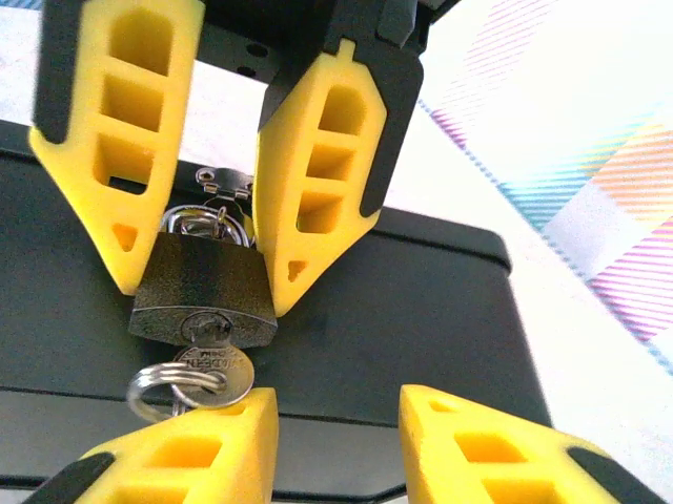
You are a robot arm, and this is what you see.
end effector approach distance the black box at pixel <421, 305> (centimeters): 5.1
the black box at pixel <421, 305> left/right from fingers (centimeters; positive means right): 2.9
